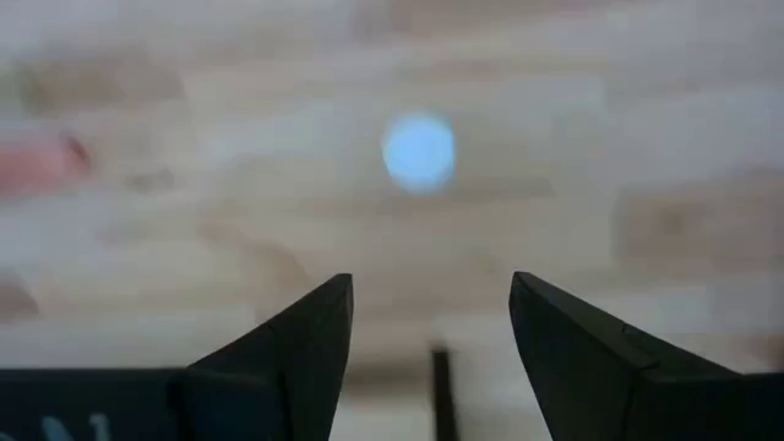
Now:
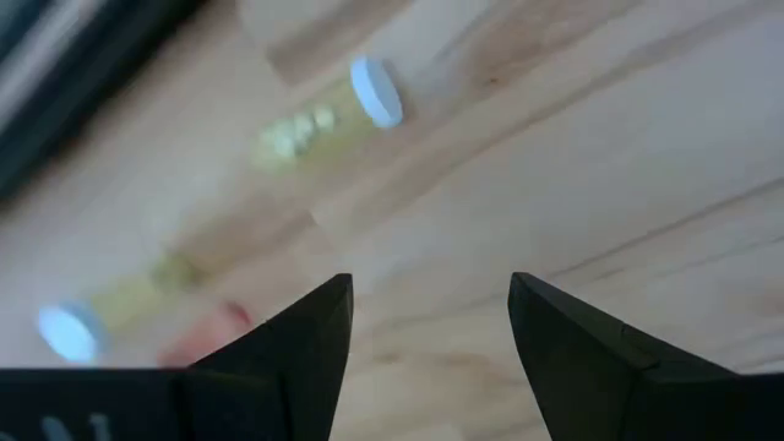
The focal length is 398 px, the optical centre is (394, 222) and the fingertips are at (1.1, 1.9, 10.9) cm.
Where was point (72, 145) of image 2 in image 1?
out of view
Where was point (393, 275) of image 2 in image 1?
[237, 163]
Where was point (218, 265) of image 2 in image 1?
[72, 99]
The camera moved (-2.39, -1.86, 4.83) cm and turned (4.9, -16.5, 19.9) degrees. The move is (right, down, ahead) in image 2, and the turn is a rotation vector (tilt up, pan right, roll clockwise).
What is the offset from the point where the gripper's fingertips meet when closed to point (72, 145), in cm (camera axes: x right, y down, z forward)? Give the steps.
Same point in image 1: out of view, so can't triangulate
Estimated depth ≈ 22.2 cm
Right of the camera ≈ -18.2 cm
Down from the camera ≈ -4.4 cm
Offset = (right, down, depth) - fingertips = (-18.2, -4.4, 22.2) - (1.1, 1.9, 10.9) = (-19.3, -6.3, 11.3) cm
Would closing now pinch that exact spot? no
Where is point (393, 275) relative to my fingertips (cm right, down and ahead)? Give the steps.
Same point in image 1: (237, 163)
Lens distortion: small
With the camera's turn undone = (237, 163) rotated by (-4.9, 16.5, -19.9) degrees = (353, 234)
Disparity in y = 234 - 275 = -41 px
Pixels from centre = 234 - 222 = 12 px
Depth = (focal length · move down - pixels from centre · move ahead) / disparity = (398 · (-1.86) - 12 · 4.83) / (-41) = (-740.28 - 57.96) / (-41) = -798.24 / (-41) = 19.5 cm
Right of the camera = (x - centre x) · depth / focal length = (393 - 394) · 19.5 / 398 = 0.0 cm
Down from the camera = (y - centre y) · depth / focal length = (275 - 222) · 19.5 / 398 = 2.6 cm
Offset = (right, down, depth) - fingertips = (0.0, 2.6, 19.5) - (1.1, 1.9, 10.9) = (-1.1, 0.7, 8.6) cm
Would closing now pinch that exact spot? no
